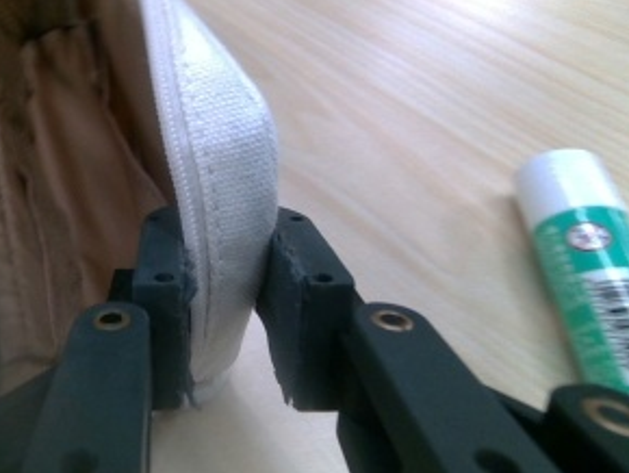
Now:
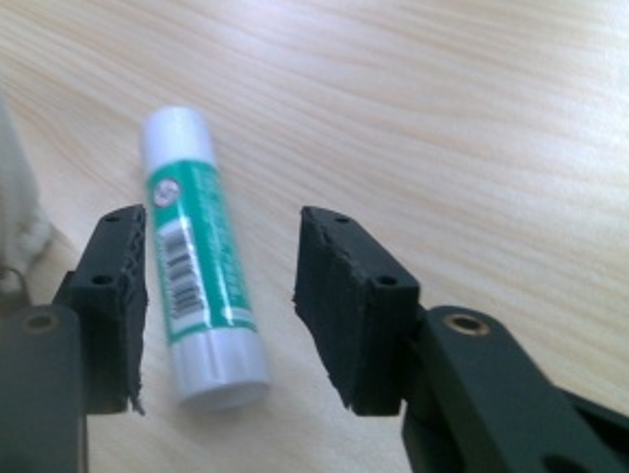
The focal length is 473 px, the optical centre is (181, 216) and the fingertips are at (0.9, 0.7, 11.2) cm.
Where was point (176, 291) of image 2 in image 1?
[628, 343]
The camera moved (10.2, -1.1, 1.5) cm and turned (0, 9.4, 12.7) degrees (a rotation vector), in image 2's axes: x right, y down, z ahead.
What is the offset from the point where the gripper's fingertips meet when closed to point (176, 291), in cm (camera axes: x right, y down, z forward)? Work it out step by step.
Match in image 1: (628, 343)
Lens distortion: small
Without the rotation = (628, 343) rotated by (0, -9.4, -12.7) degrees = (514, 246)
Shift in x = 514 - 176 = 338 px
Pixels from centre = 514 - 181 = 333 px
Depth = (focal length · move right - pixels from centre · move ahead) / shift = (473 · 10.2 - 333 · 1.5) / 338 = (4824.6 - 499.5) / 338 = 4325.1 / 338 = 12.8 cm
Right of the camera = (x - centre x) · depth / focal length = (176 - 181) · 12.8 / 473 = -0.1 cm
Down from the camera = (y - centre y) · depth / focal length = (291 - 216) · 12.8 / 473 = 2.0 cm
From the fingertips = (right, down, depth) - fingertips = (-0.1, 2.0, 12.8) - (0.9, 0.7, 11.2) = (-1.0, 1.3, 1.6) cm
Between the fingers? no
